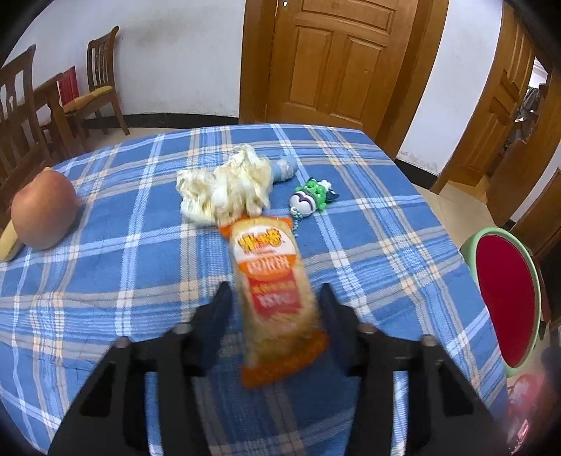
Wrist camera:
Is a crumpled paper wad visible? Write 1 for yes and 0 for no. 1
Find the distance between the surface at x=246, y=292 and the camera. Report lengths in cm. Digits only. 10.8
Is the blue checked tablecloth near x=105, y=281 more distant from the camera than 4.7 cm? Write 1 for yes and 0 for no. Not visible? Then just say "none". 1
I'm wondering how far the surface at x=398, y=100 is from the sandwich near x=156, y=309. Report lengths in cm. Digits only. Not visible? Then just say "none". none
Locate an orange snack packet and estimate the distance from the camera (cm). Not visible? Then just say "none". x=272, y=281, 11.0 cm
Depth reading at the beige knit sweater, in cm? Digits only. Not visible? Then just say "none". none
